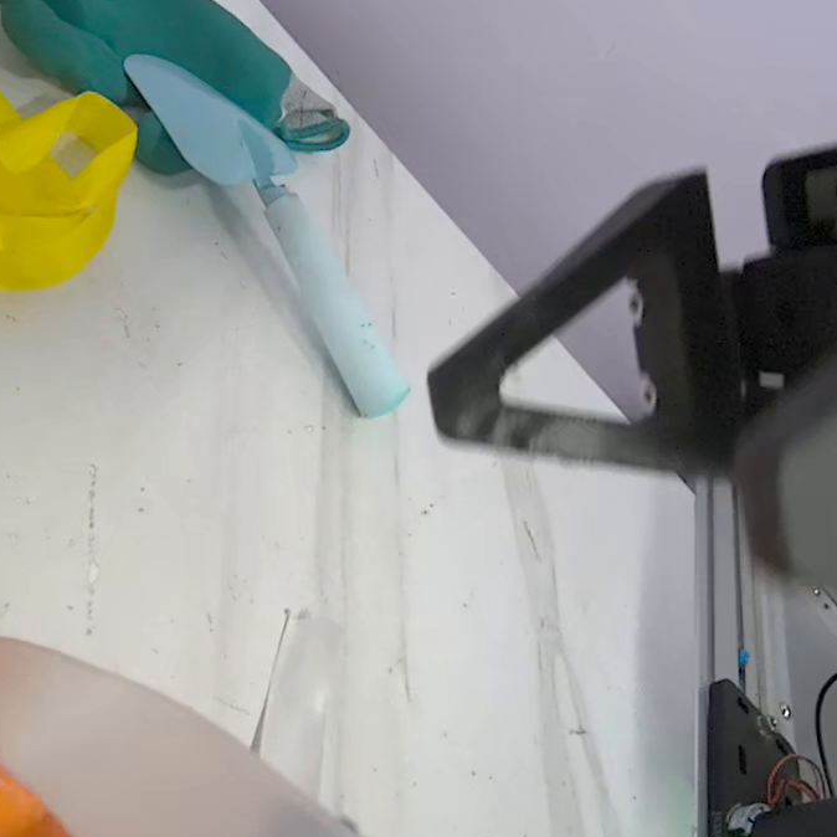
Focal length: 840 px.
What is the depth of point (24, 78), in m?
0.35
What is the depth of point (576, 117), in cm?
56.0
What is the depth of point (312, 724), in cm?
29.2
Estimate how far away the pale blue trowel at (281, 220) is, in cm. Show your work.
Real size ≈ 18.8 cm
Opposite edges: (175, 65), (404, 398)
Size in pixels = sqrt((404 - 175)^2 + (398 - 65)^2) = 404 px
Distance = focal length * real size / size in pixels = 840 * 18.8 / 404 = 39.1 cm
